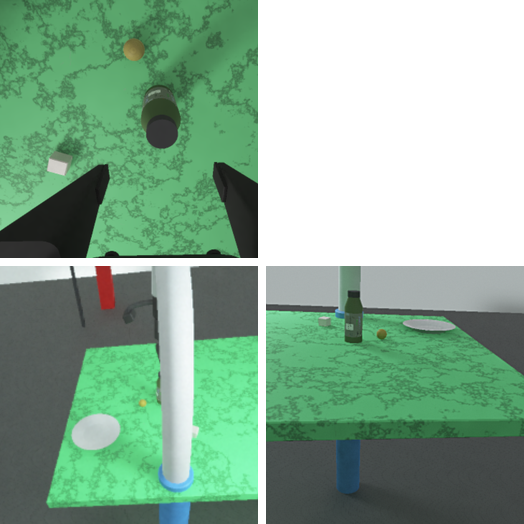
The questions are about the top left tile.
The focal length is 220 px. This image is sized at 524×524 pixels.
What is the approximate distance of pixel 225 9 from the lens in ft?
0.84

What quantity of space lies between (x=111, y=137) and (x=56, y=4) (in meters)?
0.18

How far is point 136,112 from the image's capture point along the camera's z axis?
32.2 centimetres

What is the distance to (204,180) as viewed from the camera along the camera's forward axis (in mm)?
357

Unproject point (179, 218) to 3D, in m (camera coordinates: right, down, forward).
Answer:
(0.093, 0.163, 0.394)

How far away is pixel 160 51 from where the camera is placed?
286 millimetres

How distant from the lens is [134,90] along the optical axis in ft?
1.02

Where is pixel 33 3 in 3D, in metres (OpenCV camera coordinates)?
(-0.112, -0.150, 0.283)

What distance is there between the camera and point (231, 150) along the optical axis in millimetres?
330

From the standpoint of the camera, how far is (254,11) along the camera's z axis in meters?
0.25

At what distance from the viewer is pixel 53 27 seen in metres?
0.29

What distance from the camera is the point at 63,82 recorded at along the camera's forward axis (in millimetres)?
317

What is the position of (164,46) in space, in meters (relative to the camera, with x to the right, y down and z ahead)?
(0.047, -0.107, 0.283)
